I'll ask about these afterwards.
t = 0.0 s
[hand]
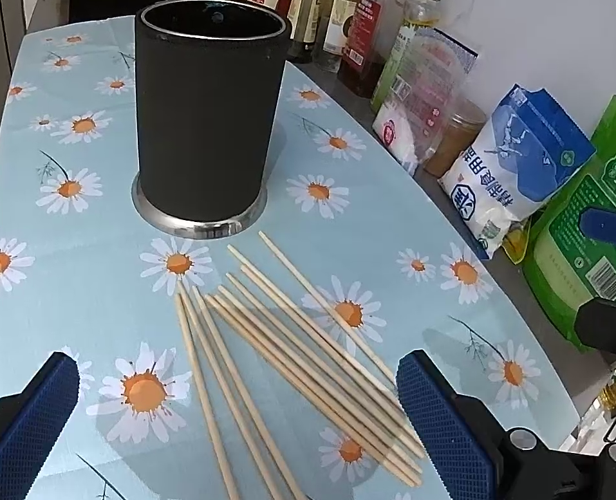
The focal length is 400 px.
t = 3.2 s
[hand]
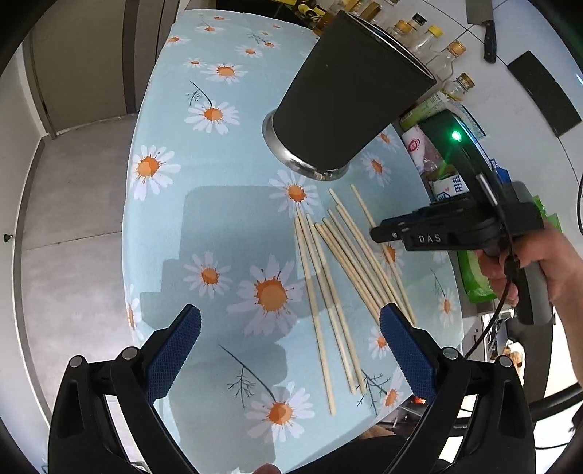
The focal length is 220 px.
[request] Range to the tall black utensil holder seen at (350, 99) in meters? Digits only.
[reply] 0.150
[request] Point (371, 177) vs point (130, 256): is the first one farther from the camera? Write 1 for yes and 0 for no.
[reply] 1
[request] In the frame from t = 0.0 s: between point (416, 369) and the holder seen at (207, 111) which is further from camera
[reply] holder seen at (207, 111)
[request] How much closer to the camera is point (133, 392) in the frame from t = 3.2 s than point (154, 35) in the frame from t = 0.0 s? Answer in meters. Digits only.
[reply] 0.152
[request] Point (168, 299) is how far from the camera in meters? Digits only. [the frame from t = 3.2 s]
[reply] 0.146
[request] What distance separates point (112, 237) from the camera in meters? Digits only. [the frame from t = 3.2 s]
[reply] 0.828
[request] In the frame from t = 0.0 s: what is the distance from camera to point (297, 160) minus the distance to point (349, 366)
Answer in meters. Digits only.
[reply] 0.137
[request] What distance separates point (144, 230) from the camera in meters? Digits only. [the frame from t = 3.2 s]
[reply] 0.152
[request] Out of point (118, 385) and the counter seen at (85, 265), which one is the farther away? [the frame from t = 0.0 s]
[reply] counter seen at (85, 265)
